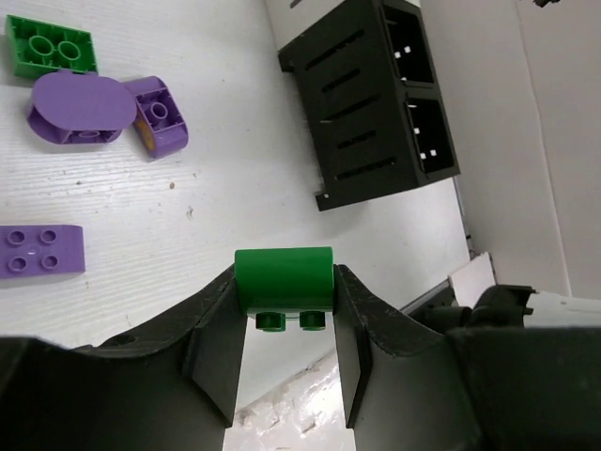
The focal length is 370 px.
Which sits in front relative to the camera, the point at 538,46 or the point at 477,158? The point at 538,46.
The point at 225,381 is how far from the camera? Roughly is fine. ~11 centimetres.
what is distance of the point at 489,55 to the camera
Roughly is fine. ~71 centimetres.
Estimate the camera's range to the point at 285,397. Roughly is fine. ~36 centimetres.
